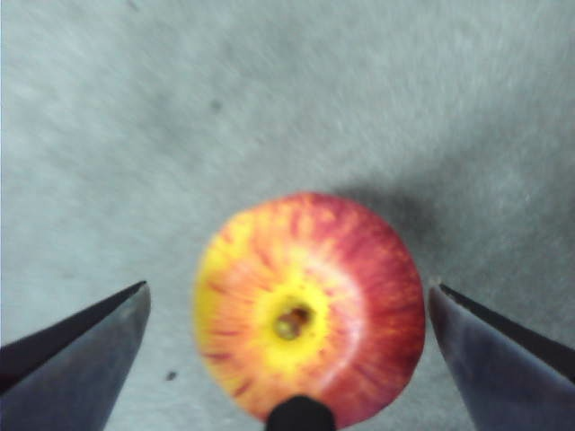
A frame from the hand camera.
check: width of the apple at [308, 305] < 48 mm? no
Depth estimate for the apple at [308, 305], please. 99 mm
